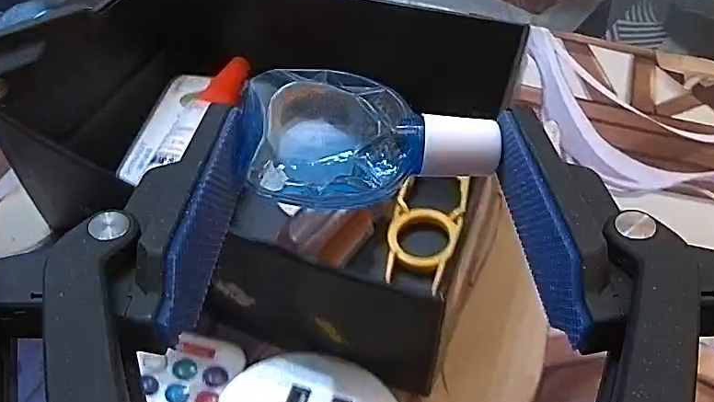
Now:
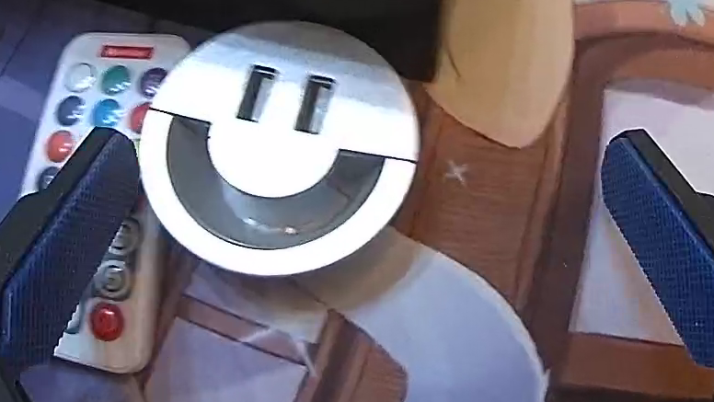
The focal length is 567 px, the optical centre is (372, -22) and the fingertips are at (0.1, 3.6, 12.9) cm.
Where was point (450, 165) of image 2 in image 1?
out of view
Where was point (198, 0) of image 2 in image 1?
[248, 317]
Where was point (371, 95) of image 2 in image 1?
out of view
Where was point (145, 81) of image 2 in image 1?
[208, 374]
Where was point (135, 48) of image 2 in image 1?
[201, 347]
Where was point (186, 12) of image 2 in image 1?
[238, 321]
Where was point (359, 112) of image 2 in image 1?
out of view
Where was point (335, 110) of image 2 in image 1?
out of view
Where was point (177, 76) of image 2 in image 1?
[237, 384]
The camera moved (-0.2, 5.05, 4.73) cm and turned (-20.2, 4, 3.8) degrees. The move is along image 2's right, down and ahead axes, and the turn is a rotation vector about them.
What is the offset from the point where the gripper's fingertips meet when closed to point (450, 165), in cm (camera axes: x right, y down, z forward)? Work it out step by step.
Match in image 1: out of view, so can't triangulate
Depth ≈ 12.5 cm
Right of the camera ≈ 1.8 cm
Down from the camera ≈ 4.3 cm
From the fingertips = (right, down, depth) − fingertips = (1.8, 4.3, 12.5) − (0.1, 3.6, 12.9) = (1.7, 0.7, -0.4) cm
Between the fingers? yes
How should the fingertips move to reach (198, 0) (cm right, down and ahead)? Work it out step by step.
Match in image 1: (248, 317)
Lens distortion: too large to triangulate
Depth ≈ 13.9 cm
Right of the camera = (x − centre x) × depth ÷ focal length = (198 − 372) × 13.9 ÷ 567 = -4.3 cm
Down from the camera = (y − centre y) × depth ÷ focal length = (0 − (-22)) × 13.9 ÷ 567 = 0.5 cm
From the fingertips = (right, down, depth) − fingertips = (-4.3, 0.5, 13.9) − (0.1, 3.6, 12.9) = (-4.4, -3.1, 1.0) cm
Between the fingers? no
